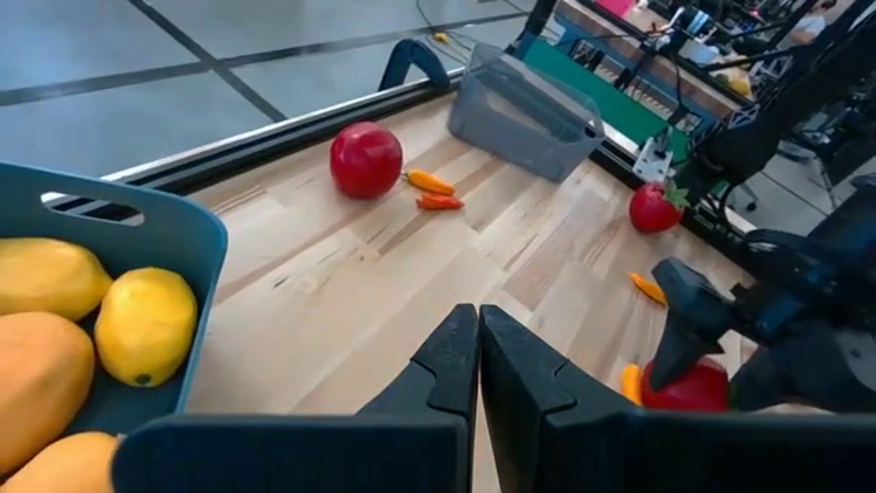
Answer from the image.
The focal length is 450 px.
Query: relative to the lemon at pixel 147,319, is the red fruit at pixel 366,148 left or right in the picture?
Result: right
Query: Using the orange pepper at pixel 424,180 as the anchor, say whether the lemon at pixel 147,319 is right or left of it in the image.
Result: left
Query: Compared to the lemon at pixel 147,319, is the orange pepper at pixel 424,180 down or up on screen?
Result: up
Query: Is the red fruit at pixel 366,148 narrow enough for a 50 mm grip? Yes or no?
Result: no
Query: Which direction in the image, down or up, should the lemon at pixel 147,319 be moved toward the red fruit at pixel 366,148?
Result: up
Query: hey, quick one: if someone slid the lemon at pixel 147,319 over to the red fruit at pixel 366,148, would it be getting closer to the camera or farther from it?
Result: farther
